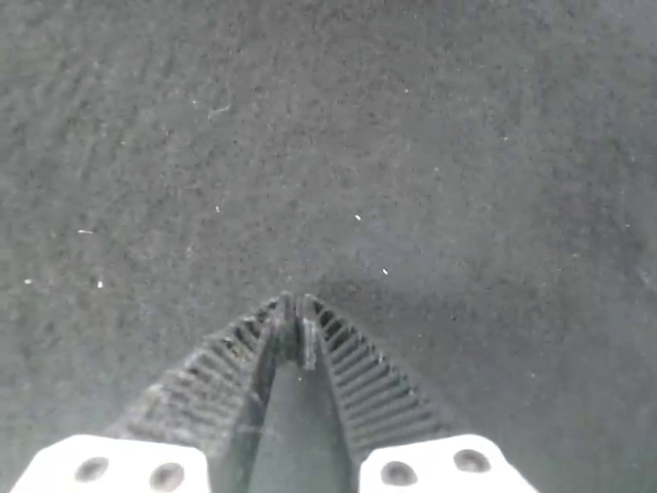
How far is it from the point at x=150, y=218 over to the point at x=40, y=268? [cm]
3.3

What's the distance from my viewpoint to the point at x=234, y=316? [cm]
13.4

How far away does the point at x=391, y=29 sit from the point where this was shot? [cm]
14.2

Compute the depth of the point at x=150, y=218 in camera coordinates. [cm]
13.3

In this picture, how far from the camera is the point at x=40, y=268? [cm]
13.1

